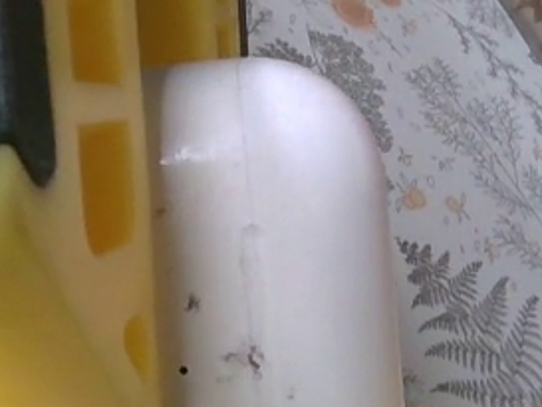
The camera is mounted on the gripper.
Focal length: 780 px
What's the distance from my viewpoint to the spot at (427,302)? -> 41.7 centimeters
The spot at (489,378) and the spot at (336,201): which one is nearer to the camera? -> The spot at (336,201)
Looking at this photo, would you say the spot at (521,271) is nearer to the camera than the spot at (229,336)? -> No
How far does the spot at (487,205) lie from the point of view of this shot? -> 47.5 centimeters
